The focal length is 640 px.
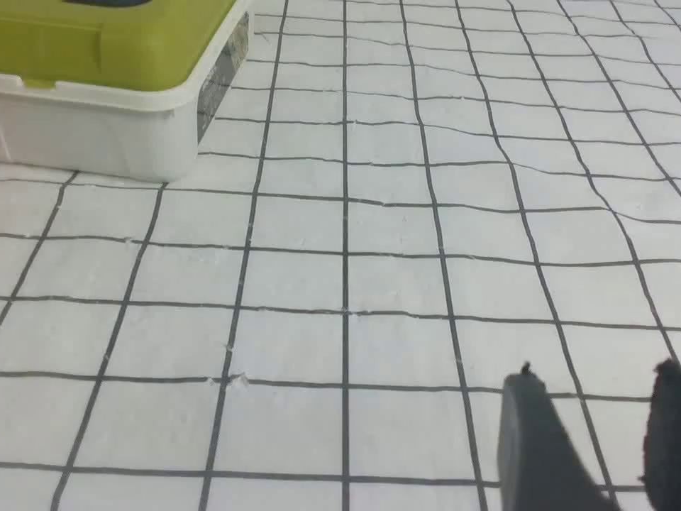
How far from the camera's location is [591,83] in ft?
1.571

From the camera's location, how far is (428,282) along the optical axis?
316mm

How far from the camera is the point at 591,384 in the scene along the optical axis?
0.275 m

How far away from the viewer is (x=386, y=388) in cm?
26.9

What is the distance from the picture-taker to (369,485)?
0.237m

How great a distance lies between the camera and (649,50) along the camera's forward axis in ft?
1.725

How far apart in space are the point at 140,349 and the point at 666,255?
0.268 m

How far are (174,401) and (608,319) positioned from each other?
201mm

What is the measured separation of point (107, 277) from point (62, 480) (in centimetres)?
10.4

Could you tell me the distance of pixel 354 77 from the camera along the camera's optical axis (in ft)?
1.537

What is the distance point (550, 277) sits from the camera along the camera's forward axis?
12.71 inches

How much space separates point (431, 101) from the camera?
0.449 metres

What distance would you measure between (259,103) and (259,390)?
0.759 ft

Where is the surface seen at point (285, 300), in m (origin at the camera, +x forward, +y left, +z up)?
(0.302, 0.026, -0.021)

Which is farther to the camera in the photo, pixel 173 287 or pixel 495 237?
pixel 495 237

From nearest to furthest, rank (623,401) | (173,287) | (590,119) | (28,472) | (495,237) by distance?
(28,472) < (623,401) < (173,287) < (495,237) < (590,119)

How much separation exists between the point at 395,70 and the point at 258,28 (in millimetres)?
125

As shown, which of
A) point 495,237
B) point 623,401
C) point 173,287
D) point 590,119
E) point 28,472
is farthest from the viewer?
point 590,119

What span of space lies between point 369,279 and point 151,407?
4.64 inches

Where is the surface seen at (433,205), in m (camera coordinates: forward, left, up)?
(0.362, -0.052, 0.028)

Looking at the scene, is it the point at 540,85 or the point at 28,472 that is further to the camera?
the point at 540,85

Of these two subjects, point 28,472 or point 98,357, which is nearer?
point 28,472

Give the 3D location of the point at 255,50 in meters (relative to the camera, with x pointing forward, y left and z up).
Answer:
(0.494, 0.065, 0.155)
